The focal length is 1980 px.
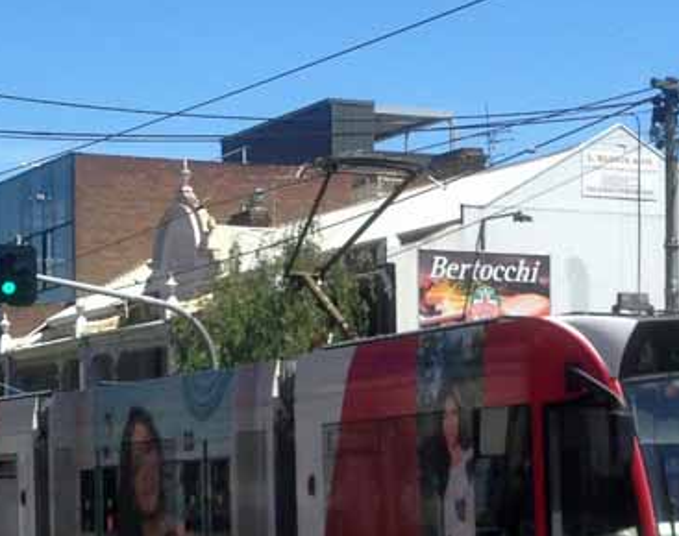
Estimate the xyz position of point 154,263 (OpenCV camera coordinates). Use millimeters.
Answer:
(-5050, -127, 54496)

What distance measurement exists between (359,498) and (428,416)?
1315mm

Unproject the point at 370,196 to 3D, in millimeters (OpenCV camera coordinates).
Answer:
(934, -2114, 58884)

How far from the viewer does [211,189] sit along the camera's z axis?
6744 cm

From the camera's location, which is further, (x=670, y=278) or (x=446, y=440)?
(x=670, y=278)

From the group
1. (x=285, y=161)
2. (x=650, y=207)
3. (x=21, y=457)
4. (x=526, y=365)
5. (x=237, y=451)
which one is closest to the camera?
(x=526, y=365)

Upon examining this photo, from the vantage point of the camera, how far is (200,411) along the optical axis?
20542 millimetres

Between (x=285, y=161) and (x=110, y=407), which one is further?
(x=285, y=161)

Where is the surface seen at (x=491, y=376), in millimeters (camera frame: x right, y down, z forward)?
(1213, 866, 15832)

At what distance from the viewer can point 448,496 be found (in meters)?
16.3

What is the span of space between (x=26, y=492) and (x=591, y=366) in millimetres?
11575

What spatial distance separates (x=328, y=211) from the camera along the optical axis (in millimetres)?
59286

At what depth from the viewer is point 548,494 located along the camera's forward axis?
15.1 metres

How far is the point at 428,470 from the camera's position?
54.8 ft

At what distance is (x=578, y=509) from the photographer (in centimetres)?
1490

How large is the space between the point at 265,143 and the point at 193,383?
196 feet

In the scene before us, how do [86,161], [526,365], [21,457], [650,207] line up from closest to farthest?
[526,365]
[21,457]
[650,207]
[86,161]

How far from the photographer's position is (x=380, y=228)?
49.5m

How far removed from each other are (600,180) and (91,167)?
20.8m

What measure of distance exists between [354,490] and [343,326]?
26.4 feet

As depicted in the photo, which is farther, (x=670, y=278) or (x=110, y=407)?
(x=670, y=278)

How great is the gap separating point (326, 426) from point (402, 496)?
149 cm

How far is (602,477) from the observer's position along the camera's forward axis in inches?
580
